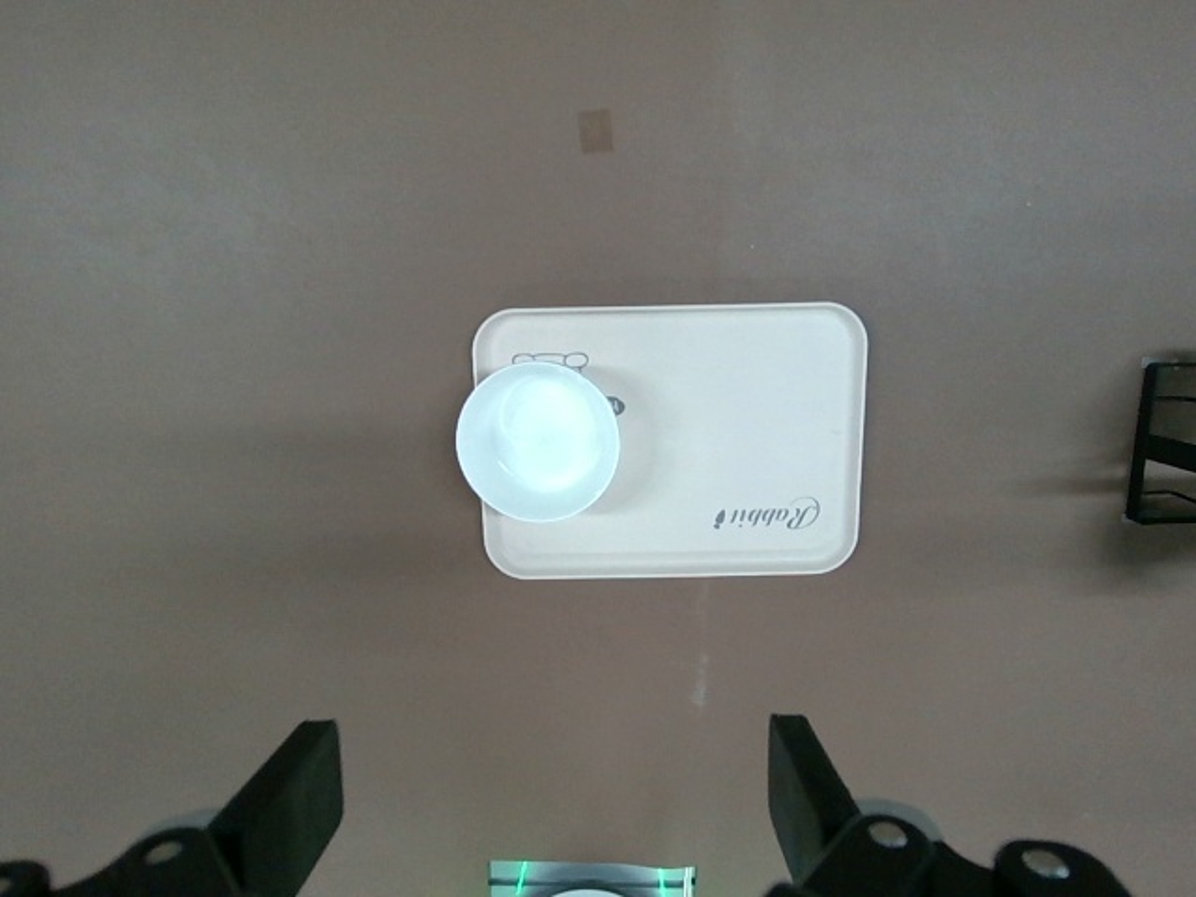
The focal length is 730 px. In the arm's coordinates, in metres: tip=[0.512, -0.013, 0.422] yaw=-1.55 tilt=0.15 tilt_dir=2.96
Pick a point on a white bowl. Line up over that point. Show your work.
White bowl: pixel (537, 430)
Going straight down, the gripper lands at: (604, 423)
Error right in the picture ~ -0.053 m
Error up in the picture ~ -0.011 m
Picture right, in the arm's axes = (cos(yaw), sin(yaw)) = (cos(-1.55), sin(-1.55)) = (0.021, -1.000)
Picture up, in the arm's axes = (-sin(yaw), cos(yaw)) = (1.000, 0.021)
Move = error right * picture right + error up * picture up = -0.053 * (0.021, -1.000) + (-0.011) * (1.000, 0.021) = (-0.012, 0.053) m
Target = tip + move = (0.512, -0.013) + (-0.012, 0.053) = (0.500, 0.040) m
Length of the move = sqrt((-0.012)**2 + 0.053**2) = 0.054 m
Lined up already (within 0.02 m)? 0.054 >= 0.02, so no
